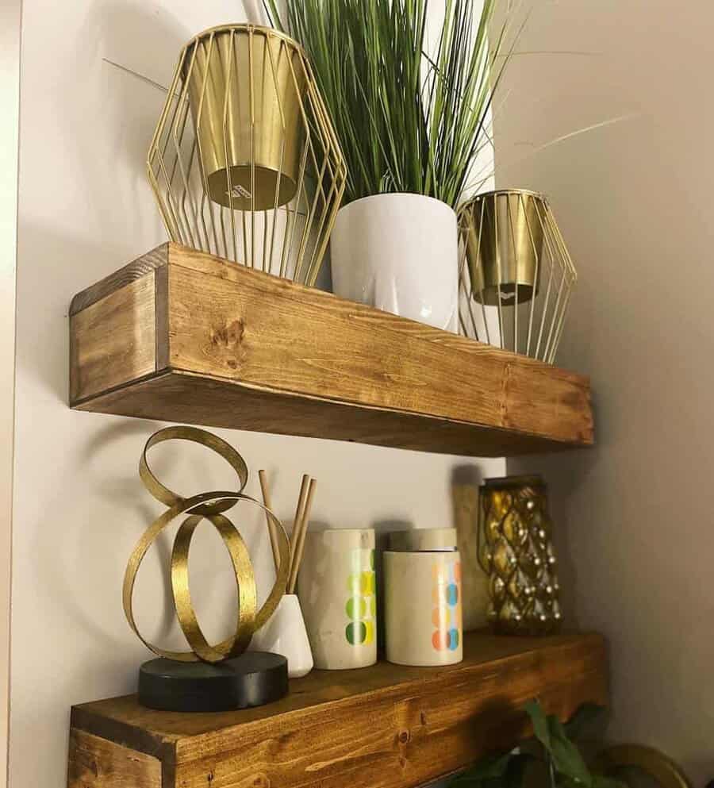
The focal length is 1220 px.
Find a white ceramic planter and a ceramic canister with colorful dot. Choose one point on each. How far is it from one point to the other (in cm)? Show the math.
White ceramic planter: pixel (398, 257), depth ≈ 123.2 cm
Ceramic canister with colorful dot: pixel (340, 597), depth ≈ 121.9 cm
Difference across the image ≈ 34.6 cm
Depth difference = 123.2 - 121.9 = 1.3 cm
Straight-line distance = sqrt(difference across the image^2 + depth difference^2) = sqrt(34.6^2 + 1.3^2) = 34.6 cm
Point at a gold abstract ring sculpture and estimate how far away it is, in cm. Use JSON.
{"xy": [182, 545], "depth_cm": 111.9}
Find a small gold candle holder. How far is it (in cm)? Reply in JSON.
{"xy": [518, 555], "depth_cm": 143.2}
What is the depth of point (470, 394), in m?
1.26
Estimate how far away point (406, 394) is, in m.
1.17
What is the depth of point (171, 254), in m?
1.01
